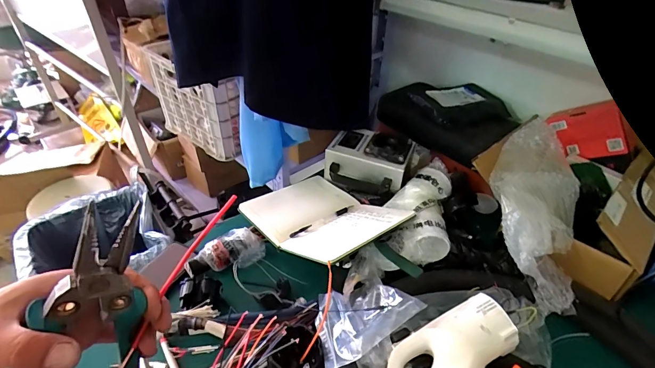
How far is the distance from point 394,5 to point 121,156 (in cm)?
172.8

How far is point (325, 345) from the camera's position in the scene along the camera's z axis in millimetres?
496

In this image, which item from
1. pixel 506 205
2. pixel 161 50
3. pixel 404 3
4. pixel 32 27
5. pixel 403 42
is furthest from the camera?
pixel 32 27

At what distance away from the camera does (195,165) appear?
1.78m

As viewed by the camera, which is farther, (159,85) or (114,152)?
(114,152)

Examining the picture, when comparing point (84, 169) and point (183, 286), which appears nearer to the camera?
point (183, 286)

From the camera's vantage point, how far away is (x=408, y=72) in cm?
105.2

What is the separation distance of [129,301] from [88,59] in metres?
1.51

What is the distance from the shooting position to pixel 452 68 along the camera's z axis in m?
0.97

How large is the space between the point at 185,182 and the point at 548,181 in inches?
69.30

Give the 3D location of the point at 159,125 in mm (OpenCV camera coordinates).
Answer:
(-906, -317, 1948)

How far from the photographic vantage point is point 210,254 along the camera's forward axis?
631 mm

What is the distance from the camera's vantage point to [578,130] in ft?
2.40

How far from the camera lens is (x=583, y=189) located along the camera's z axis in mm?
688

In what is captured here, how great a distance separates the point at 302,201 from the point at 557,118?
0.56 metres

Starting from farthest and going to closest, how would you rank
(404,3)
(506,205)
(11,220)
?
(11,220) > (404,3) > (506,205)

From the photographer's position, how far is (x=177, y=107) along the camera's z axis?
3.598 ft

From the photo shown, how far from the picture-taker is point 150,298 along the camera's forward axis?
27.1cm

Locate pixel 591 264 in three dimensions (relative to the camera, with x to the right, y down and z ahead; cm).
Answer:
(42.7, 13.0, 58.4)

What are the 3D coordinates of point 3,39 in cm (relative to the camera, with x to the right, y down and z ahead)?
(-185.9, -83.4, 207.5)

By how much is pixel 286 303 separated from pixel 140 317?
1.091 ft

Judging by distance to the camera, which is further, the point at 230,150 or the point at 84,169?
the point at 84,169

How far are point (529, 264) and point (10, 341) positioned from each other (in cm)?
58.7
